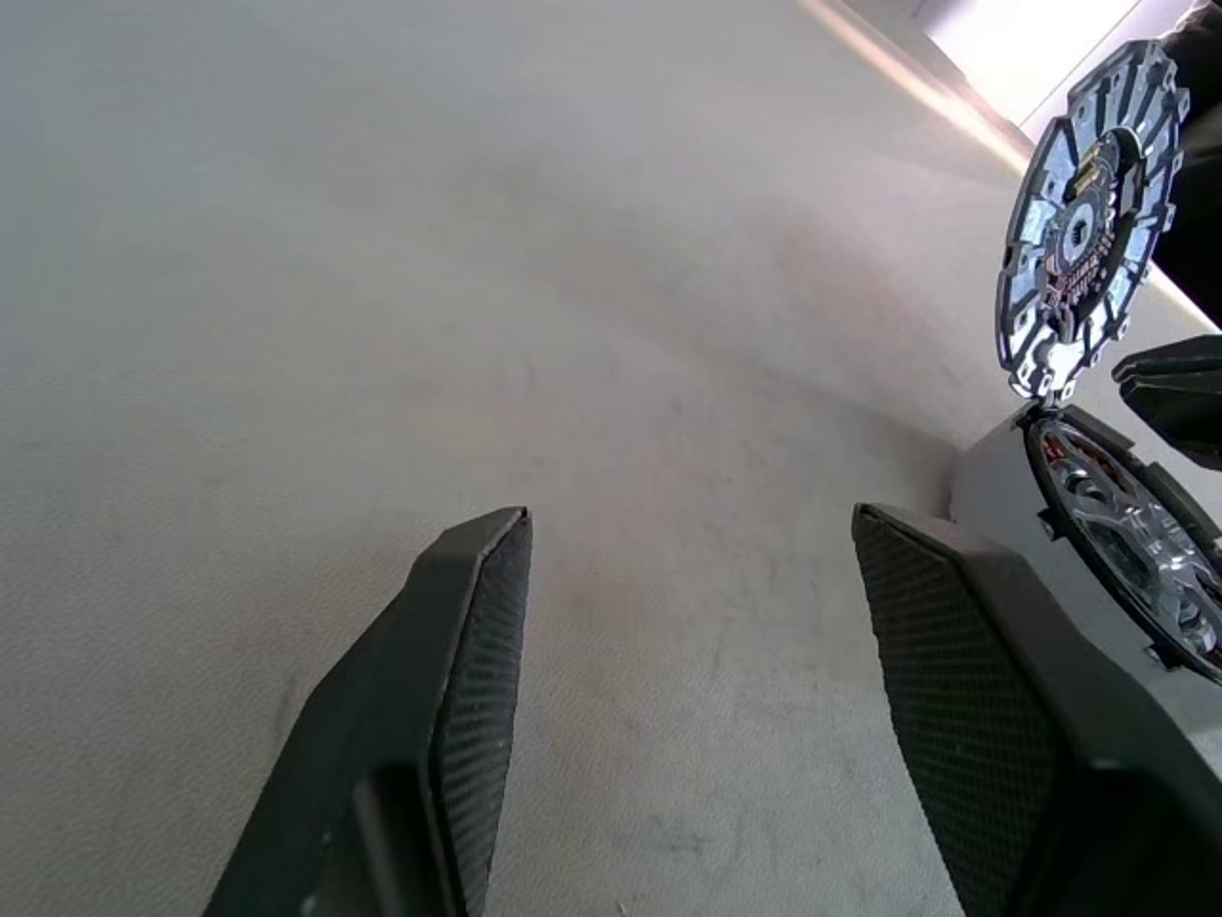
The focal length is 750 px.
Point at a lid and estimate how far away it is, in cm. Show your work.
Position in the image: (1093, 211)
Endpoints: (1019, 394), (1158, 47)
Size in pixels = √((1158 − 1019)² + (394 − 47)²) = 374 px
True size ≈ 8.8 cm
Distance = focal length × true size ÷ size in pixels = 750 × 8.8 ÷ 374 = 17.6 cm
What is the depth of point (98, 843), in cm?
7.9
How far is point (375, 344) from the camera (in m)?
0.14
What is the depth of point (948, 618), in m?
0.08
